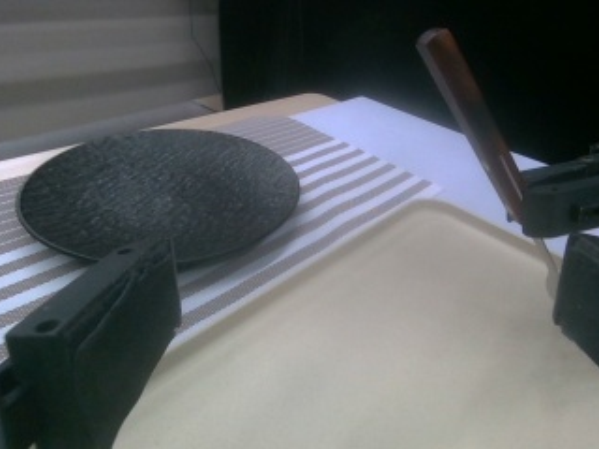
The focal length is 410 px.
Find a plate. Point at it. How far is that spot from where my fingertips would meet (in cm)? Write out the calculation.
Where the fingertips would meet: at (362, 247), depth ≈ 11.2 cm
Plate: at (197, 188), depth ≈ 34.9 cm
Forward = object depth − fingertip depth = 34.9 − 11.2 = 23.7 cm
Right of the fingertips ≈ -12.0 cm
Down from the fingertips ≈ -3.7 cm
Total distance = √(forward² + right² + down²) = √(23.7² + (-12.0)² + (-3.7)²) = 26.8 cm
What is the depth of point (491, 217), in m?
0.38
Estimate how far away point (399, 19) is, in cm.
102.9
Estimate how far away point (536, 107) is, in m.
0.80
